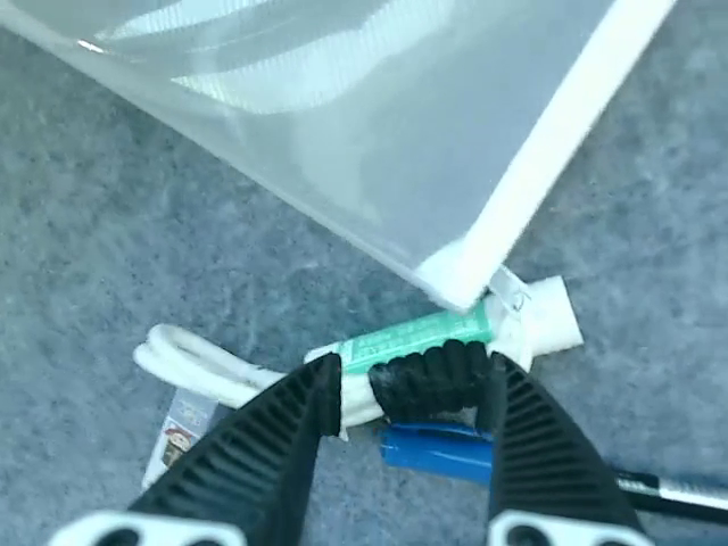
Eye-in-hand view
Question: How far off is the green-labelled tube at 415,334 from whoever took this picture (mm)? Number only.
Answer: 152

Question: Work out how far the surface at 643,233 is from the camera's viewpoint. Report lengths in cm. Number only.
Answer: 13.8

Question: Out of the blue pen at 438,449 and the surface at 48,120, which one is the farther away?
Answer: surface at 48,120

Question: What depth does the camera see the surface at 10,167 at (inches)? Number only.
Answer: 7.9

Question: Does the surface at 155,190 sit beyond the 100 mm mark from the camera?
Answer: yes

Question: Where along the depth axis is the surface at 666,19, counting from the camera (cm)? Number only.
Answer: 12.8

